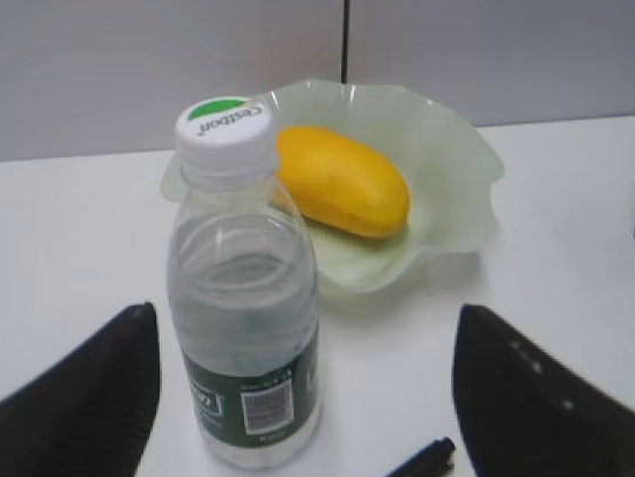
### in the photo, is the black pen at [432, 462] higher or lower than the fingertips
lower

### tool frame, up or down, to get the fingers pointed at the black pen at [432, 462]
down

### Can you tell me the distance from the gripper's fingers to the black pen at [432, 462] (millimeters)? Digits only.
173

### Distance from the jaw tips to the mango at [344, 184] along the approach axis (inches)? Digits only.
9.3

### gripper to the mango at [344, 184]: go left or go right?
right

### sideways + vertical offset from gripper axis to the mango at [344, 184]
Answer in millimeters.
right: 29 and down: 52

